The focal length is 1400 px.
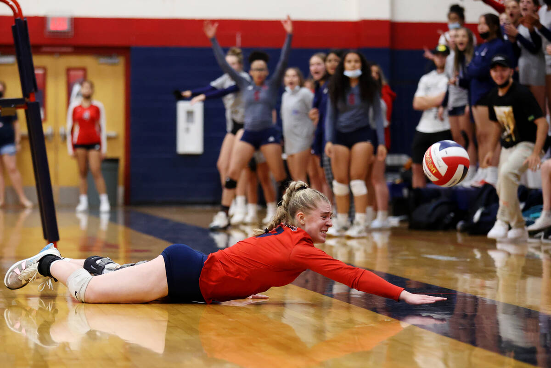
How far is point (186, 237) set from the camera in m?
14.3

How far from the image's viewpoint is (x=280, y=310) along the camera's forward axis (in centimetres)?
699

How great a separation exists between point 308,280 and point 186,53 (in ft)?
56.3

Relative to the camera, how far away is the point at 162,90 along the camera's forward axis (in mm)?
25984

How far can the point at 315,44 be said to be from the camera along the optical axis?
26359 mm

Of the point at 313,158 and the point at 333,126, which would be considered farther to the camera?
the point at 313,158

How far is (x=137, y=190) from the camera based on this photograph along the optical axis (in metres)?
26.1

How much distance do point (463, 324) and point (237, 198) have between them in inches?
493

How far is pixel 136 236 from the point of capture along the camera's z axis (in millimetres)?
14367

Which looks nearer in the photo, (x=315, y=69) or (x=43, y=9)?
(x=315, y=69)

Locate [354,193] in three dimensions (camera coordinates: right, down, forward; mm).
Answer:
(812, 102, 14461)

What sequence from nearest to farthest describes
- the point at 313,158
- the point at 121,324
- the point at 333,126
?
1. the point at 121,324
2. the point at 333,126
3. the point at 313,158

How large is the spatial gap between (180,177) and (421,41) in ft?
16.9

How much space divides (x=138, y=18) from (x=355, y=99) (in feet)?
39.3

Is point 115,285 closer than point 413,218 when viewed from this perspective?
Yes

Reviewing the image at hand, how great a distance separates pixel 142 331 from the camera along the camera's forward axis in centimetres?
588

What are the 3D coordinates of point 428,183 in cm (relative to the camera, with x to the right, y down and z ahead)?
(202, 0, 1852)

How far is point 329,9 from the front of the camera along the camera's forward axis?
26.3 meters

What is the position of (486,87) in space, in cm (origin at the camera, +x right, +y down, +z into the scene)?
(242, -110, 1608)

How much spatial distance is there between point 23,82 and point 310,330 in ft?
14.5

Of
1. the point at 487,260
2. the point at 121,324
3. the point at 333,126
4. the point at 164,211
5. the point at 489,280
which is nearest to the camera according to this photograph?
the point at 121,324

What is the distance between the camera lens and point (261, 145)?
16.5 metres

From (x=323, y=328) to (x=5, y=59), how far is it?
2009cm
